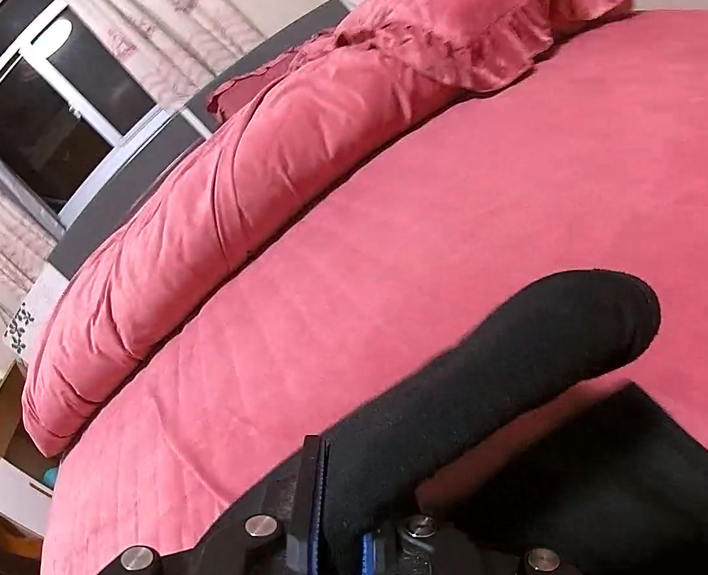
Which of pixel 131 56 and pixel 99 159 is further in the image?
pixel 99 159

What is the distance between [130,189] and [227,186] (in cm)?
132.1

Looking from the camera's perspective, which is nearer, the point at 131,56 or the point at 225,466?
the point at 225,466

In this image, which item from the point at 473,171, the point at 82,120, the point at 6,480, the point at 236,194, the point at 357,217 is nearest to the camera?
the point at 473,171

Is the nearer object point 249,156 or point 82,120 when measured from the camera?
point 249,156

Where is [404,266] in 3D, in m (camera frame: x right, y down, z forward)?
(0.049, -0.021, 0.385)

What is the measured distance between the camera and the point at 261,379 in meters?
0.40

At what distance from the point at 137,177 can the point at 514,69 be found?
1639 millimetres

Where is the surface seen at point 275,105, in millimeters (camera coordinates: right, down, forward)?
(-134, -328, 655)

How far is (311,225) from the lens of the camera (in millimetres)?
617

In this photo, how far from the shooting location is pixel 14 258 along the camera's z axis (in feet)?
4.80

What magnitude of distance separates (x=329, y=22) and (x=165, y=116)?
0.92 meters

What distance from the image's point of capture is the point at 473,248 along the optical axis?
343 millimetres

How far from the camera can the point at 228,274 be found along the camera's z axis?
67.7cm

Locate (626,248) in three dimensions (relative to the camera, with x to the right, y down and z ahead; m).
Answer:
(0.198, -0.035, 0.242)

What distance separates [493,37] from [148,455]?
80.7 cm

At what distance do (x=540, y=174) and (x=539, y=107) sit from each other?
17.7 centimetres

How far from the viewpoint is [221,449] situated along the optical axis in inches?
13.73

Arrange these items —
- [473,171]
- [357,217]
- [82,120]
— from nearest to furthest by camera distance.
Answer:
[473,171]
[357,217]
[82,120]

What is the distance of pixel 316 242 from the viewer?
555mm

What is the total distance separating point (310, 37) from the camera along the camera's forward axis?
5.452 feet

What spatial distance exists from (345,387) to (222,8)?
2.00 metres

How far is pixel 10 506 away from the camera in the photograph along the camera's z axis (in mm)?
1004
